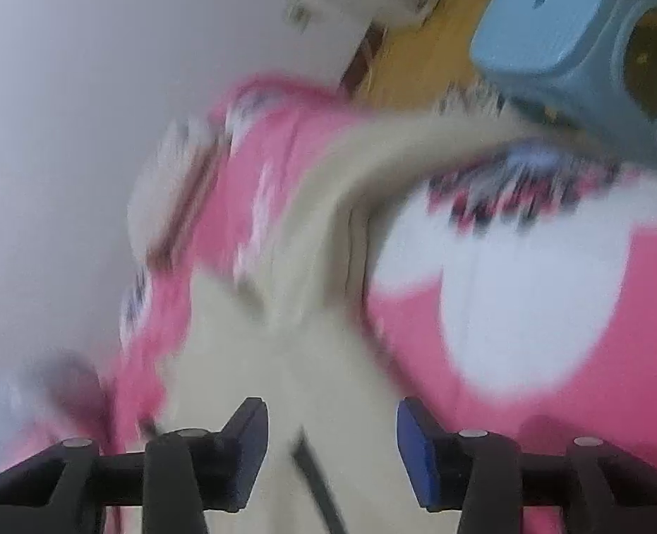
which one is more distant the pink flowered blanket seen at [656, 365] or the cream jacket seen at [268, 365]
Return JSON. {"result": "cream jacket"}
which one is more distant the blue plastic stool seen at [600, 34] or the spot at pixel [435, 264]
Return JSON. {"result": "blue plastic stool seen at [600, 34]"}
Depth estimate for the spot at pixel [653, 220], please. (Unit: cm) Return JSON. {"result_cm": 17.6}
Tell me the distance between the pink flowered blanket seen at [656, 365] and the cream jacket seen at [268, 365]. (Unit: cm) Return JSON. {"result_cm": 25.9}
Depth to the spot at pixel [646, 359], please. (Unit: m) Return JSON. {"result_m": 0.151}
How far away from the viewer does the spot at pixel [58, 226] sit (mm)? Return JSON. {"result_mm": 1574}
